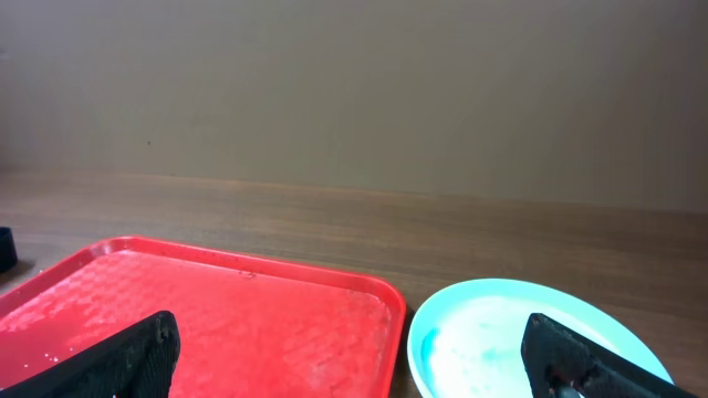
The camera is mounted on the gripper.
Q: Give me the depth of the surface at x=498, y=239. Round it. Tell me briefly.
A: Looks like 19 inches.
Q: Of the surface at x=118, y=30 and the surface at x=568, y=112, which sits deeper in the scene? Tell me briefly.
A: The surface at x=118, y=30 is further away.
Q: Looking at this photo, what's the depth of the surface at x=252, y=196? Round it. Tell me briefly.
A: That's 25 inches.
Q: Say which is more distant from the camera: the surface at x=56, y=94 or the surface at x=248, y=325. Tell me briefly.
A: I'd go with the surface at x=56, y=94.
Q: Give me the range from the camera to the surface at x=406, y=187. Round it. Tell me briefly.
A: The depth is 25 inches.
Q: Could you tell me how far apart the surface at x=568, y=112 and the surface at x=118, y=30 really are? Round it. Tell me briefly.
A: Straight line: 30 inches.
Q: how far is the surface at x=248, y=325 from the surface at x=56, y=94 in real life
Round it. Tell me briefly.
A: roughly 27 inches
